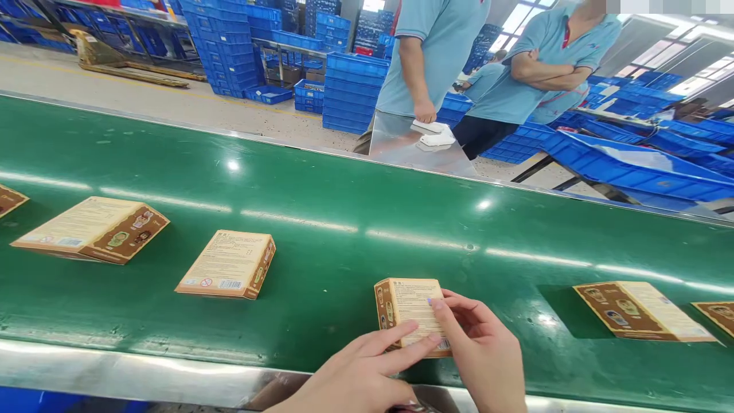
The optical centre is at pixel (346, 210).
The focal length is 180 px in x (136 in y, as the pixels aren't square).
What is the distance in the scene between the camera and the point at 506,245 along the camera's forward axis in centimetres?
43.4

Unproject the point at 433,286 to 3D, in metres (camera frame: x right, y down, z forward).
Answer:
(0.120, 0.139, 0.253)

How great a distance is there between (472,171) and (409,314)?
0.703 metres

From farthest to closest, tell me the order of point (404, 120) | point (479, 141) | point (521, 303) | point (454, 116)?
point (454, 116) → point (479, 141) → point (404, 120) → point (521, 303)

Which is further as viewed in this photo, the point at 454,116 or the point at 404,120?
the point at 454,116

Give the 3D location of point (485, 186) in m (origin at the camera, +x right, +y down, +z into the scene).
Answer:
(0.473, -0.104, 0.621)

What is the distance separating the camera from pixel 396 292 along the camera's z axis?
0.240m

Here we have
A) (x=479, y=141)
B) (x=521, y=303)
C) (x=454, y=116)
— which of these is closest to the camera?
(x=521, y=303)

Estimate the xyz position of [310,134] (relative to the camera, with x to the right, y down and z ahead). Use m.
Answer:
(-0.398, -1.107, 2.024)

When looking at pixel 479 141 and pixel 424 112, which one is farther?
pixel 479 141

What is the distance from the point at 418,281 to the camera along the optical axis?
25.5 cm

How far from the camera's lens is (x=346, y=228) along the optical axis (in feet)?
1.302

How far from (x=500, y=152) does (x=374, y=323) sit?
332.1 cm

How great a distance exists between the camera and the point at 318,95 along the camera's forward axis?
7.638ft

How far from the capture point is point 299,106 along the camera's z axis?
2.412 m

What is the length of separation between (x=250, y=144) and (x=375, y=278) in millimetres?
586

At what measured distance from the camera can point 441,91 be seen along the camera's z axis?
0.869 m

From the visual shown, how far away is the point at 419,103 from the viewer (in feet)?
2.647

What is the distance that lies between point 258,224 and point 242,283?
0.172 metres

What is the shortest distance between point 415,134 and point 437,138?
0.226m

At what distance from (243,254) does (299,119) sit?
8.487 feet

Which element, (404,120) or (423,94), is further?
(404,120)

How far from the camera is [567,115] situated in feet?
14.119
